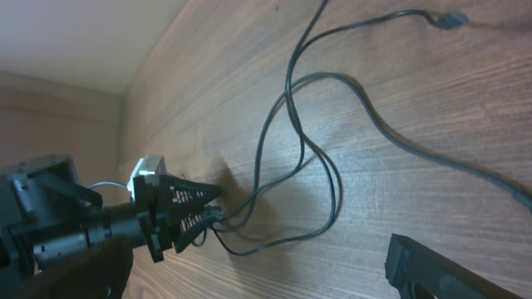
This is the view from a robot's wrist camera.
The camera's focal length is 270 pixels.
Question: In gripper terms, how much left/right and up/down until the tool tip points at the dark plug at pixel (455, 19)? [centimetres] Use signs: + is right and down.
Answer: +13.0, -7.6

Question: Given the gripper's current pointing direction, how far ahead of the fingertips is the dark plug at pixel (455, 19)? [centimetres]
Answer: 13.2

